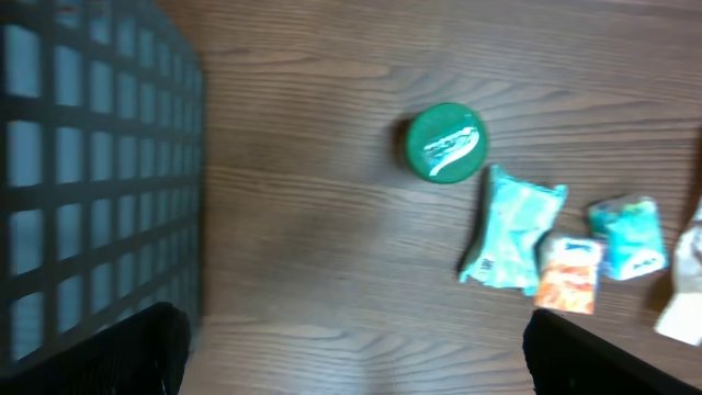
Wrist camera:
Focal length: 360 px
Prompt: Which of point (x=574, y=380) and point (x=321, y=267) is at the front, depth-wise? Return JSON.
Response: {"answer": "point (x=574, y=380)"}

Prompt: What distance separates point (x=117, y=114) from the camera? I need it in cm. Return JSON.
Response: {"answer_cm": 19.9}

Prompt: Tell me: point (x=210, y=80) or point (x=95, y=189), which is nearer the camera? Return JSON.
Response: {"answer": "point (x=95, y=189)"}

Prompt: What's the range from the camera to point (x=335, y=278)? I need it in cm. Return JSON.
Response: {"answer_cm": 38.5}

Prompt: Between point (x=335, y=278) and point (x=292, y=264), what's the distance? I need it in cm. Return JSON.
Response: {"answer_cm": 4.8}

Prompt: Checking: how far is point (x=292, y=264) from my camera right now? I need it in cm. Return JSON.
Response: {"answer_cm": 38.5}

